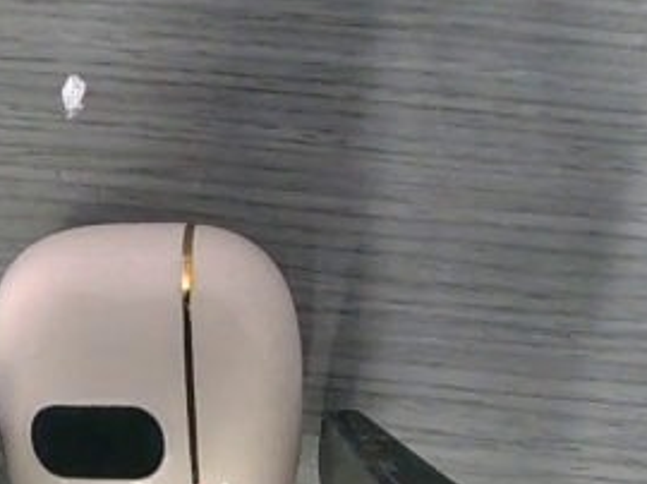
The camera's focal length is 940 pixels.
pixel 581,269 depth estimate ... 14.6 cm
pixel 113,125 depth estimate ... 13.4 cm
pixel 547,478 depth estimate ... 15.9 cm
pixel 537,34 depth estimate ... 13.3 cm
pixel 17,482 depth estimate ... 13.2 cm
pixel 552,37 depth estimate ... 13.4 cm
